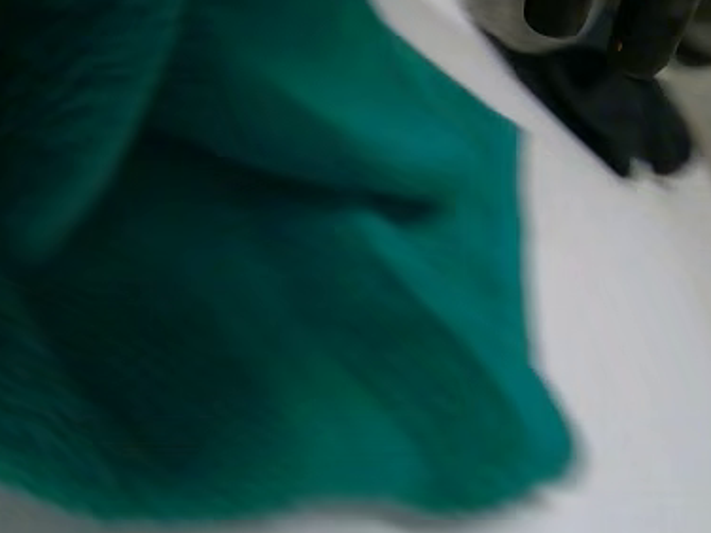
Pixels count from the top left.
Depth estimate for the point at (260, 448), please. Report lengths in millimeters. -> 187 mm.
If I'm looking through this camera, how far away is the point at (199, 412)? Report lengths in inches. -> 7.1 in.
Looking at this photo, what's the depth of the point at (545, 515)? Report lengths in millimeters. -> 260 mm.
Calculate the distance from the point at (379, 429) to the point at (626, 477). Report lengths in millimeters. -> 147 mm.
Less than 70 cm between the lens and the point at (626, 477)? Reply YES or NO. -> YES.
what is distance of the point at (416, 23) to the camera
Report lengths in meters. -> 0.407 m.
